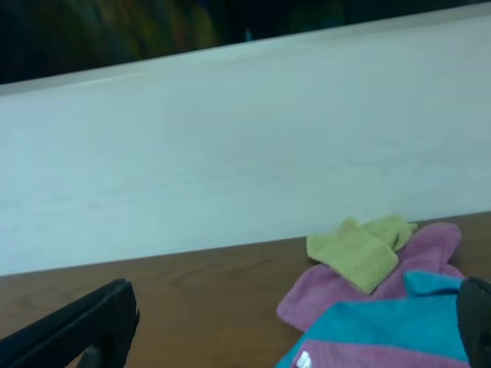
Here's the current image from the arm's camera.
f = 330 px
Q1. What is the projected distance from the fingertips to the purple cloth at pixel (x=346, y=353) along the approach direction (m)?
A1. 0.172 metres forward.

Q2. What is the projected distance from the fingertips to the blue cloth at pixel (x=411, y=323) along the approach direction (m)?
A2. 0.200 metres forward.

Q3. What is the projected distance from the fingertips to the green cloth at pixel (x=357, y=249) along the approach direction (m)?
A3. 0.346 metres forward.

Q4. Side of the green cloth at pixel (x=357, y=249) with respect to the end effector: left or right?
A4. Right, judging by the image.

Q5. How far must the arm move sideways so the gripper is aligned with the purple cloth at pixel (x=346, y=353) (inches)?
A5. Best guess: 2.2 inches to the right.

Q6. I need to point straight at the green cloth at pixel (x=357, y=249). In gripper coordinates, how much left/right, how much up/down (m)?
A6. You'd move 0.098 metres to the right and 0.231 metres down.

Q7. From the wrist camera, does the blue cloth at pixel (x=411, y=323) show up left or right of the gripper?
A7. Confirmed: right.

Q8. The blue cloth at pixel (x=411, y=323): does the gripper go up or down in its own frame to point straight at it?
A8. For pointing at the blue cloth at pixel (x=411, y=323), the required vertical shift in gripper coordinates is down.

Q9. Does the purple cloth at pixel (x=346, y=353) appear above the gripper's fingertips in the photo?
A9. No.

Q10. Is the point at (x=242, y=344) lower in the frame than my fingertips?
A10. Yes.

